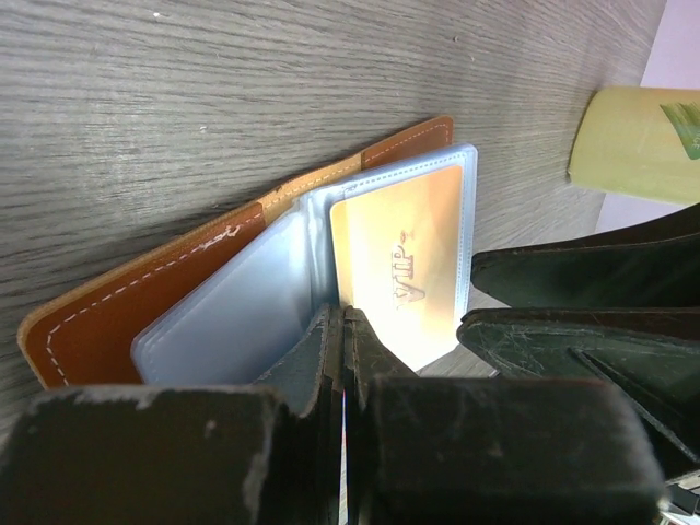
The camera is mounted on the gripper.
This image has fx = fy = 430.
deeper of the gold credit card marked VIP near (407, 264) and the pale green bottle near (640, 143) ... the pale green bottle
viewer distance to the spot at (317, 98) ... 4.8 inches
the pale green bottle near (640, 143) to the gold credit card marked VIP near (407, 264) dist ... 10.5 inches
